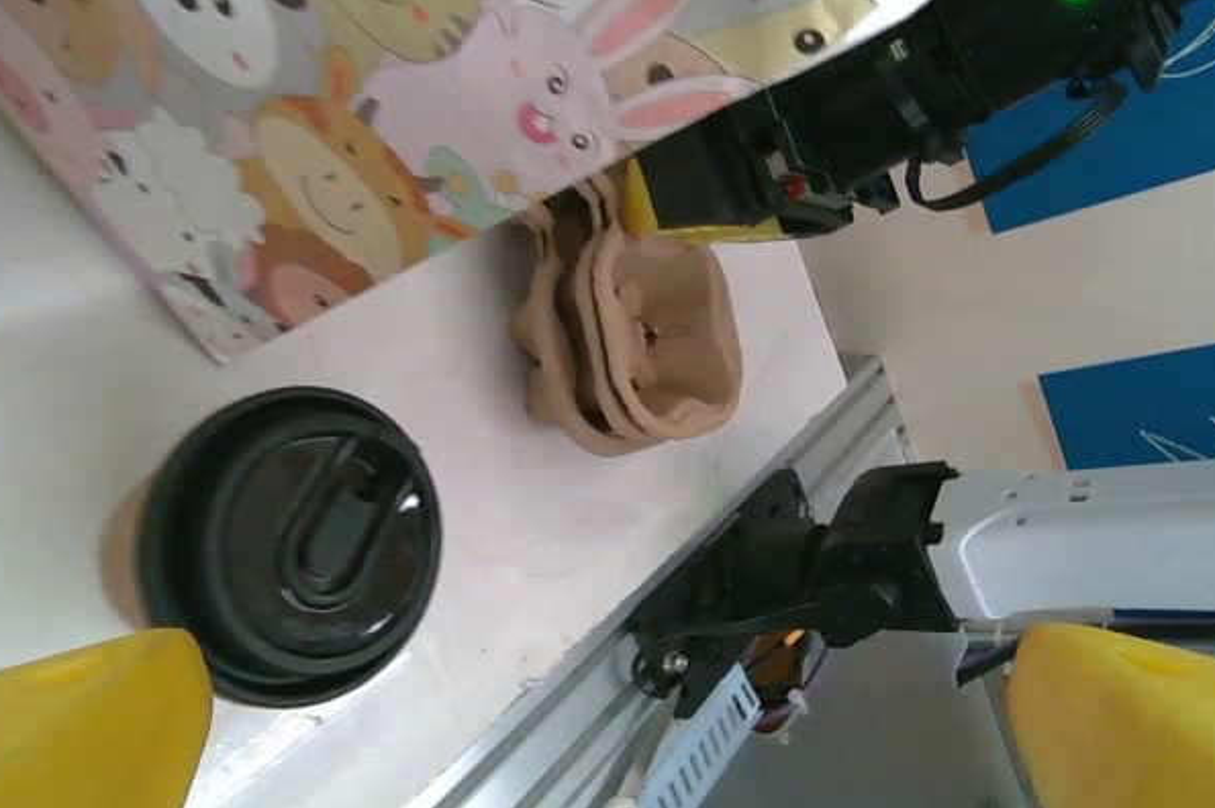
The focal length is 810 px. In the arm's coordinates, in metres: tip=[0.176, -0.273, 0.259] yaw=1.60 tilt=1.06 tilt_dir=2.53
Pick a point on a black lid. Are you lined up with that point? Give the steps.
Black lid: pixel (290, 543)
Going straight down, the gripper lands at: (55, 651)
Gap right in the image ~ 0.025 m
Gap up in the image ~ 0.027 m
Image right, in the arm's axes = (cos(yaw), sin(yaw)) = (cos(1.60), sin(1.60)) = (-0.029, 1.000)
Image up, in the arm's axes = (-sin(yaw), cos(yaw)) = (-1.000, -0.029)
Move = gap right * image right + gap up * image up = 0.025 * (-0.029, 1.000) + 0.027 * (-1.000, -0.029) = (-0.028, 0.024) m
Target = tip + move = (0.176, -0.273) + (-0.028, 0.024) = (0.148, -0.249) m
Distance to move = sqrt((-0.028)**2 + 0.024**2) = 0.037 m
Lined up (within 0.02 m)? 0.037 >= 0.02, so no
